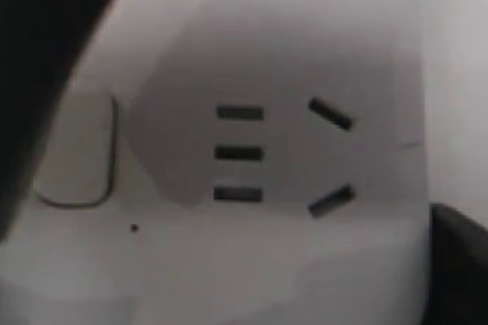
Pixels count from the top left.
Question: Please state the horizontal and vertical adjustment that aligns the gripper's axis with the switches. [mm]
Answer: 18 mm left / 28 mm up.

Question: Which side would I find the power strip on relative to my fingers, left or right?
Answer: Right.

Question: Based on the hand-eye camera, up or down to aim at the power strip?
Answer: Up.

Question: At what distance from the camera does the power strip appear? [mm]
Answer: Approx. 109 mm.

